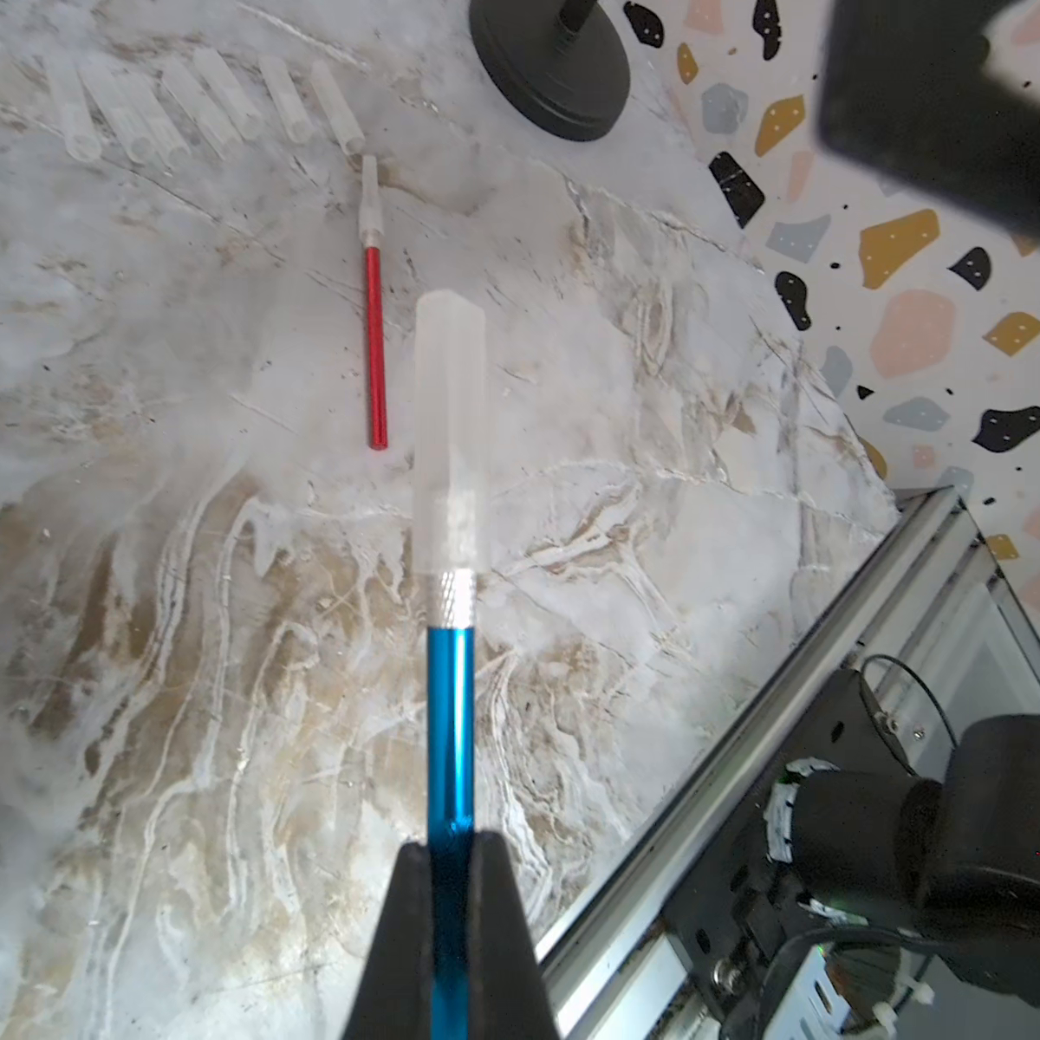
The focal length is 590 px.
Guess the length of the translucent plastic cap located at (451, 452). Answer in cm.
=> Around 4.2 centimetres
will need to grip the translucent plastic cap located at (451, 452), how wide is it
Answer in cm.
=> Around 1.1 centimetres
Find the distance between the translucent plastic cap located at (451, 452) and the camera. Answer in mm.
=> Around 92 millimetres
